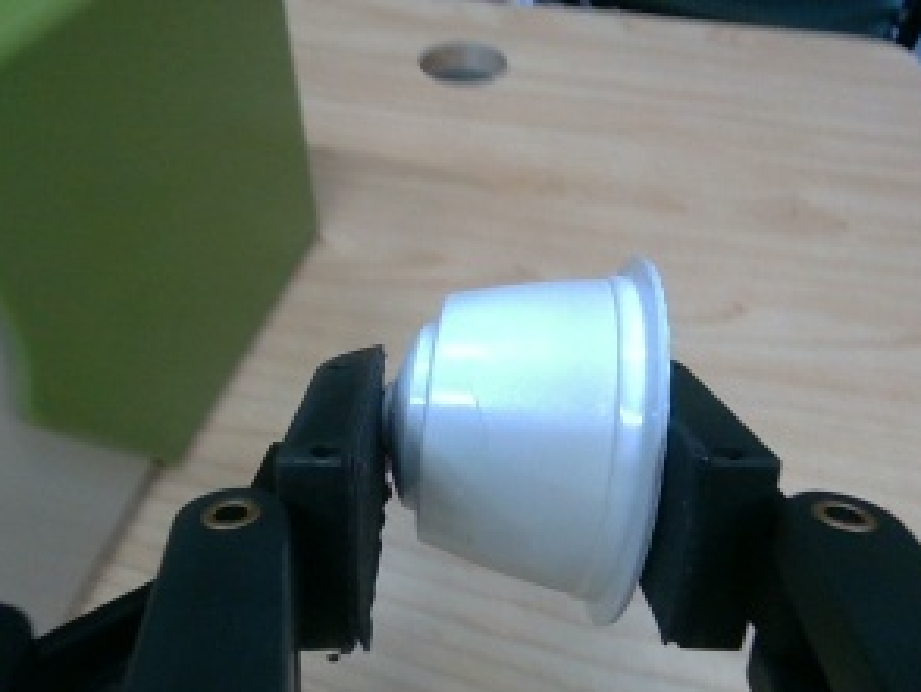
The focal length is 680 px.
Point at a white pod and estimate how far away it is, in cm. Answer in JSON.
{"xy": [527, 399], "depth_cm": 8.3}
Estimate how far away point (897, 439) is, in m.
0.219
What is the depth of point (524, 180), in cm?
30.9
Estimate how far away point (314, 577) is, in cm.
7.6
